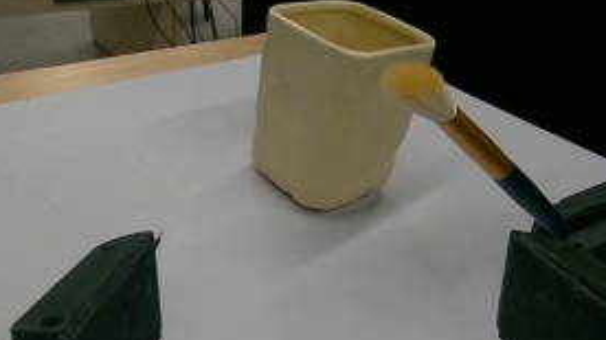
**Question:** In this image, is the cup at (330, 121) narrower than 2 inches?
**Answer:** Nope.

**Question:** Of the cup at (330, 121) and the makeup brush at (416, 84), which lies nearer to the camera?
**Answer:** The makeup brush.

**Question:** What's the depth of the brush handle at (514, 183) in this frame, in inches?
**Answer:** 5.6 inches.

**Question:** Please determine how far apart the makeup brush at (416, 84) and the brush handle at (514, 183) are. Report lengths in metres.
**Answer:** 0.055 metres.

